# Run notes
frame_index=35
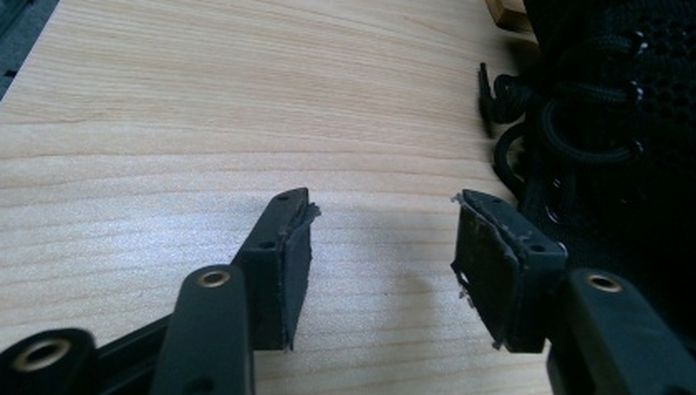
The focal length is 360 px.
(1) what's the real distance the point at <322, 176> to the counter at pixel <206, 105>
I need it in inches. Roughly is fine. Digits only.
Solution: 2
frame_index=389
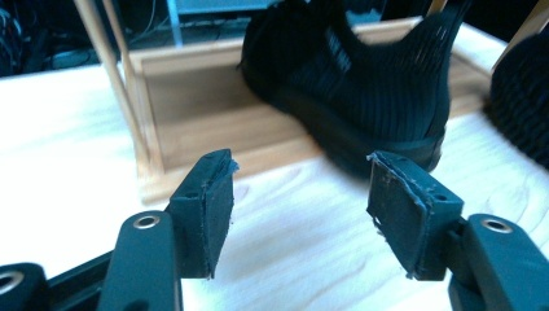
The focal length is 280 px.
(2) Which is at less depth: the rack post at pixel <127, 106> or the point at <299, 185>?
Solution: rack post at pixel <127, 106>
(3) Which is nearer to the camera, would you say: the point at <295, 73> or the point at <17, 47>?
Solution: point at <295, 73>
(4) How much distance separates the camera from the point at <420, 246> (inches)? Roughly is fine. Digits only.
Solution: 3
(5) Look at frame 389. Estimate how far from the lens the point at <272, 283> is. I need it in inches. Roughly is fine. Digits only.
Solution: 7
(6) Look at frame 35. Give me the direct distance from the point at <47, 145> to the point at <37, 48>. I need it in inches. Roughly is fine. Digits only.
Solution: 2
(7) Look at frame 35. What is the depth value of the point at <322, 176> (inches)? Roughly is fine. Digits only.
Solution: 5
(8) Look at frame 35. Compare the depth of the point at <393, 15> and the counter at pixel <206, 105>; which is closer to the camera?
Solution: counter at pixel <206, 105>
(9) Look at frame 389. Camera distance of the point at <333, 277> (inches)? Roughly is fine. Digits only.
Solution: 7
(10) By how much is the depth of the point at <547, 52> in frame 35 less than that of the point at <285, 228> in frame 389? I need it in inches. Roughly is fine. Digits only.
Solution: 3
